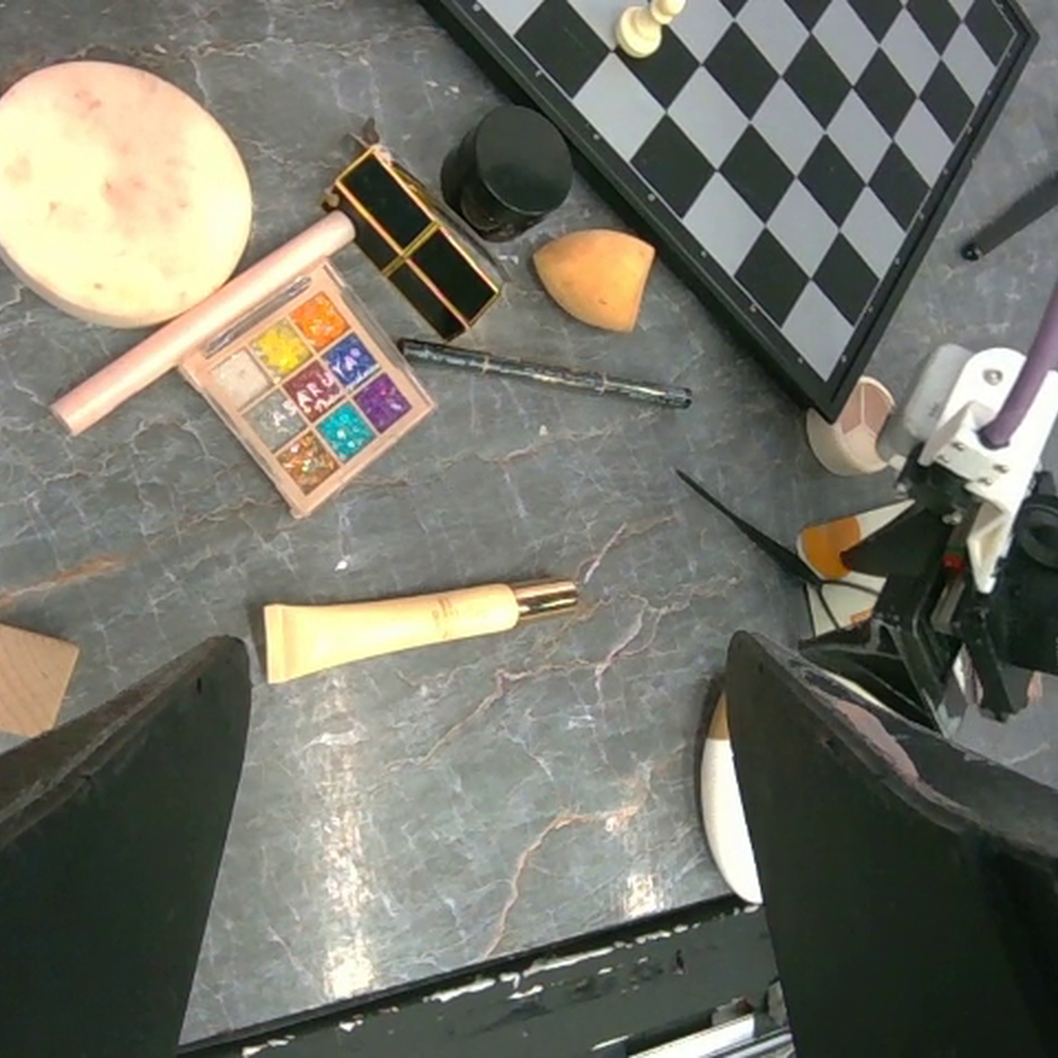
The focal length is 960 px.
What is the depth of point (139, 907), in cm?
10.1
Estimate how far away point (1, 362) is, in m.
0.313
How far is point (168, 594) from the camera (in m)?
0.332
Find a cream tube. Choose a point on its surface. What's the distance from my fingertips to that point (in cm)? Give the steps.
Where the fingertips would meet: pixel (482, 651), depth ≈ 14.9 cm
Cream tube: pixel (320, 638), depth ≈ 34.3 cm
Forward = object depth - fingertip depth = 34.3 - 14.9 = 19.4 cm
Right of the fingertips ≈ -6.1 cm
Down from the fingertips ≈ 2.0 cm
Distance = sqrt(forward^2 + right^2 + down^2) = sqrt(19.4^2 + (-6.1)^2 + 2.0^2) = 20.4 cm
